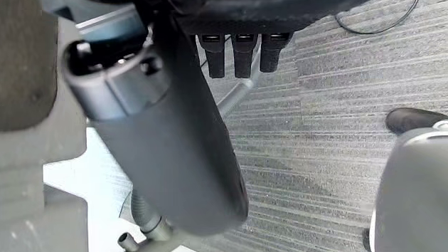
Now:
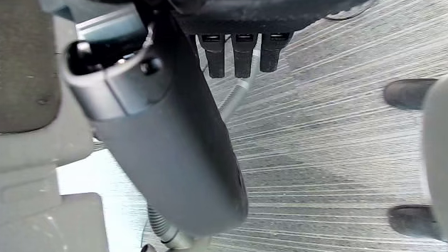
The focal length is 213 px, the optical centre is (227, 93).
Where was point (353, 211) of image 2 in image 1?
[330, 224]
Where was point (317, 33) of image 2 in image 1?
[333, 43]
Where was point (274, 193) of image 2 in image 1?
[257, 192]
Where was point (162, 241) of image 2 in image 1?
[142, 231]
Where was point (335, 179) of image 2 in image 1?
[319, 190]
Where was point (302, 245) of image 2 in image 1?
[275, 245]
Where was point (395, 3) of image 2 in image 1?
[420, 29]
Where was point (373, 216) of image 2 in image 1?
[349, 232]
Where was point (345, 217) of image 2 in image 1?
[321, 228]
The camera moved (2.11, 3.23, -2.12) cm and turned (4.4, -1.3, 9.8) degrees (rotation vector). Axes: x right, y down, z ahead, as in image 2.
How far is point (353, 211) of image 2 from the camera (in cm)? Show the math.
Same point in image 1: (330, 224)
Lens distortion: small
Without the rotation = (330, 224) rotated by (-4.4, 1.3, -9.8) degrees = (365, 228)
Parallax in y = 228 - 211 = 17 px
Pixels from centre = 228 - 93 = 135 px
Depth = (focal length * move down - pixels from centre * move ahead) / parallax = (213 * 3.23 - 135 * (-2.12)) / 17 = (687.99 - (-286.2)) / 17 = 974.19 / 17 = 57.3 cm
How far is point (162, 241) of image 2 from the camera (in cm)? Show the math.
Same point in image 1: (142, 231)
Lens distortion: small
Without the rotation = (142, 231) rotated by (-4.4, 1.3, -9.8) degrees = (170, 267)
Parallax in y = 267 - 241 = 26 px
Pixels from centre = 267 - 93 = 174 px
Depth = (focal length * move down - pixels from centre * move ahead) / parallax = (213 * 3.23 - 174 * (-2.12)) / 26 = (687.99 - (-368.88)) / 26 = 1056.87 / 26 = 40.6 cm
